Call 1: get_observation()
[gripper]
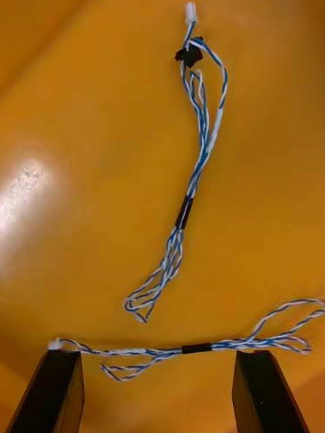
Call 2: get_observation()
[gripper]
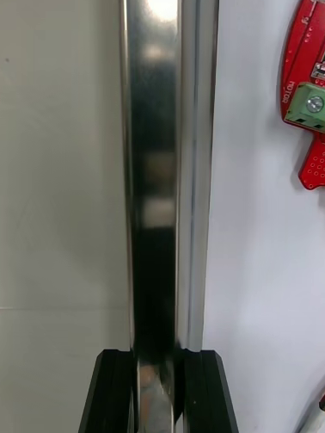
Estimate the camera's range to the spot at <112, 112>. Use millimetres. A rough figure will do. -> 103
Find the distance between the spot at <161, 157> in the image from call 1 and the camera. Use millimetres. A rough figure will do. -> 182
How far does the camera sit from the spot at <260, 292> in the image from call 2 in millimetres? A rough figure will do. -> 125
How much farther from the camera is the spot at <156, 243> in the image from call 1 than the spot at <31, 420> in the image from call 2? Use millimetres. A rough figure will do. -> 46
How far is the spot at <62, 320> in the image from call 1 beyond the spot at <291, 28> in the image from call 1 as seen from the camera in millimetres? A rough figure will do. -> 62
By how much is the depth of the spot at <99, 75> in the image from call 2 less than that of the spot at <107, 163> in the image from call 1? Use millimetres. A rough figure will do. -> 84
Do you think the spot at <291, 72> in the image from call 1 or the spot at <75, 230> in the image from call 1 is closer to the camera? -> spot at <291, 72> in the image from call 1
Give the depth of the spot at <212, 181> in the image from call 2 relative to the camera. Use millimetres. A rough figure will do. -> 110
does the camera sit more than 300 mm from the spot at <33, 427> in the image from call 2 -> no
